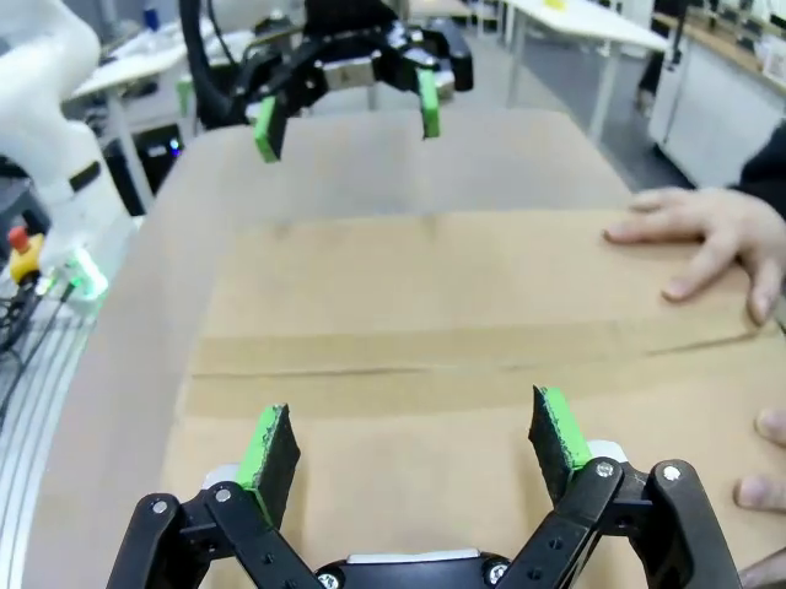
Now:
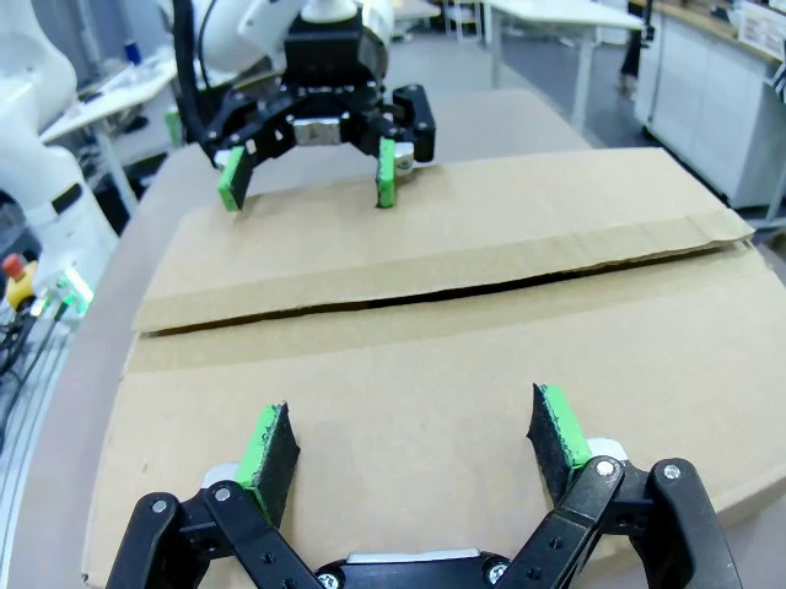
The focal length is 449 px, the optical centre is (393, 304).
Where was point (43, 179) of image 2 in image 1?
[62, 155]
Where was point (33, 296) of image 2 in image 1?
[38, 272]
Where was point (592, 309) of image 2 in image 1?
[648, 390]
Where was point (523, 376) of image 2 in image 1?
hidden
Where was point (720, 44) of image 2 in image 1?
[743, 75]
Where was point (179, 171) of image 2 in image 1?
[204, 158]
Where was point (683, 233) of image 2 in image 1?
[727, 314]
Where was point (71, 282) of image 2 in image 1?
[81, 264]
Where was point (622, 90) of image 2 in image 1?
[637, 104]
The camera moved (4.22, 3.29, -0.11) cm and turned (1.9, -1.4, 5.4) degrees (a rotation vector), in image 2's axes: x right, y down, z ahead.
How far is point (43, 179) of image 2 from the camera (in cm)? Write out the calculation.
Match in image 1: (62, 155)
Lens distortion: too large to triangulate
Depth by eye ≈ 45.6 cm
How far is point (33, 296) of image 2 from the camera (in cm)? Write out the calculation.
Match in image 1: (38, 272)
Lens distortion: too large to triangulate
Depth by eye ≈ 61.2 cm
